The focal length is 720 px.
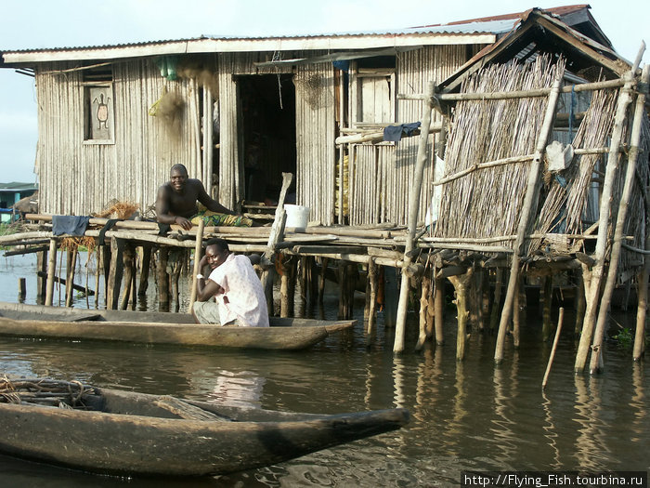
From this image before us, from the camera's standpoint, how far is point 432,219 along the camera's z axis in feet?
31.9

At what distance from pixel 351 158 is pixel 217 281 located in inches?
163

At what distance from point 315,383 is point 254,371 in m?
0.91

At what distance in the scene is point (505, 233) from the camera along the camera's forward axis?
332 inches

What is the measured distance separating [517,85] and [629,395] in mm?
3821

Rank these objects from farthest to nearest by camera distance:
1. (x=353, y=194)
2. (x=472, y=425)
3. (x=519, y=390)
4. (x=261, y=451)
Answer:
(x=353, y=194)
(x=519, y=390)
(x=472, y=425)
(x=261, y=451)

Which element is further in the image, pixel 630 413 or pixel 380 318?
pixel 380 318

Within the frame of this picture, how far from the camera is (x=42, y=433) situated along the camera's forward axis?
16.9ft

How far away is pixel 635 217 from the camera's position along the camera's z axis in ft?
28.5

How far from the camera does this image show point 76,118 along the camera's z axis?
13945 millimetres

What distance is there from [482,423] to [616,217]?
3.21 m

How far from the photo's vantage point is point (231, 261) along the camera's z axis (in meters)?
8.88

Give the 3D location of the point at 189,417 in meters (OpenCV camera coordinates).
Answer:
(-0.97, 1.24, 5.15)

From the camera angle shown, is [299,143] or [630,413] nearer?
[630,413]

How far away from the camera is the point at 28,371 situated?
8414mm

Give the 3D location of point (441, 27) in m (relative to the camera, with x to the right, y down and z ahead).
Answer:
(2.15, -3.98, 13.22)

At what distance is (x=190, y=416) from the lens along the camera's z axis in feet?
16.9

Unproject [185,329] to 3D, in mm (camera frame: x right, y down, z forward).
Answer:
(-1808, 1105, 9289)

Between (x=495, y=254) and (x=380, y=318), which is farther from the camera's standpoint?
(x=380, y=318)

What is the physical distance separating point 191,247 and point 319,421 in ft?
22.6

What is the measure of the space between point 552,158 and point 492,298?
6.92 metres

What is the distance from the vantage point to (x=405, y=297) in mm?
8891

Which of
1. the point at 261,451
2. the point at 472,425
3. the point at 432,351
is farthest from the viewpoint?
the point at 432,351
